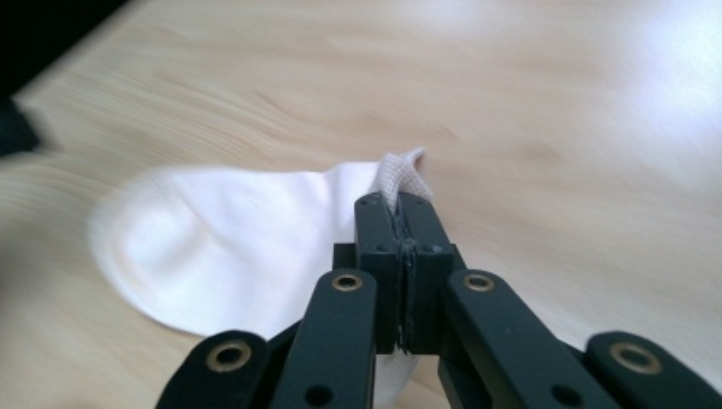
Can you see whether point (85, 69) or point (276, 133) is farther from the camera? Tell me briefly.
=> That would be point (85, 69).
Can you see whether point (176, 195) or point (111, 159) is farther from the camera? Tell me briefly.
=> That would be point (111, 159).
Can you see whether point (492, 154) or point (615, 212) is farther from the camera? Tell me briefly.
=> That would be point (492, 154).
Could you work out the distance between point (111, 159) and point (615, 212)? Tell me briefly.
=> The distance is about 298 millimeters.
